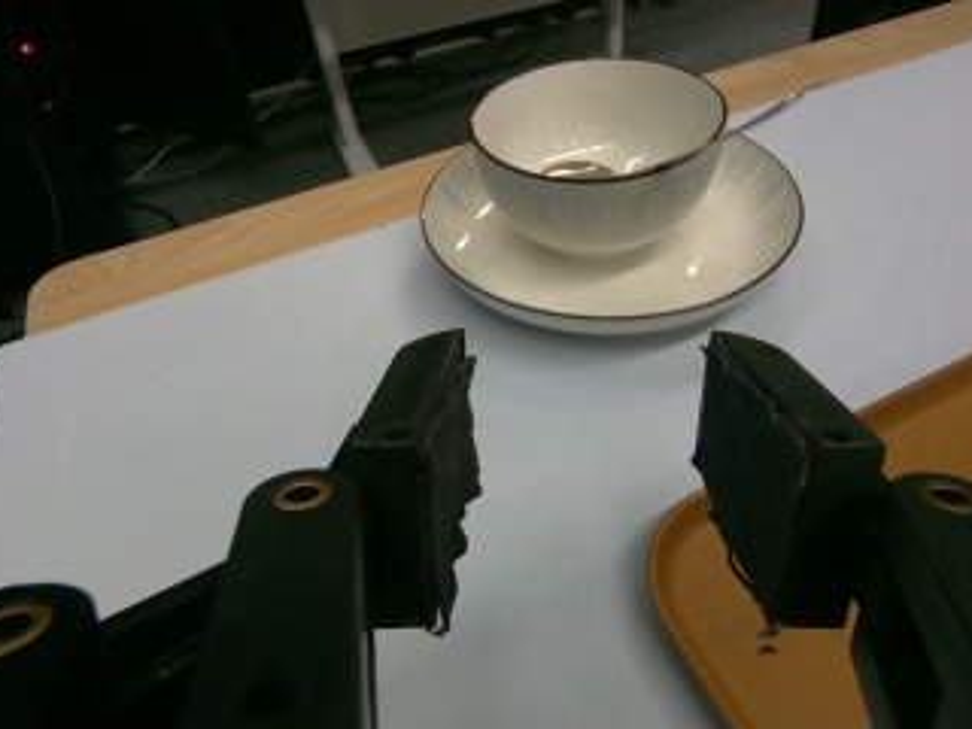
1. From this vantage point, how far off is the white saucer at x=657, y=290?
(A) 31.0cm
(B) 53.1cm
A
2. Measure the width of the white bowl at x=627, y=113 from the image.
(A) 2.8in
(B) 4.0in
B
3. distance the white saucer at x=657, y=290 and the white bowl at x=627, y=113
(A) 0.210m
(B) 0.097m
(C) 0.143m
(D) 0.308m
B
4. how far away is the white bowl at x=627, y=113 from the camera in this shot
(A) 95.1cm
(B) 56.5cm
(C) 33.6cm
C
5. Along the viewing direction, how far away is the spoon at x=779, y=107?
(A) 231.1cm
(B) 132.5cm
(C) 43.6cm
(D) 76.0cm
C
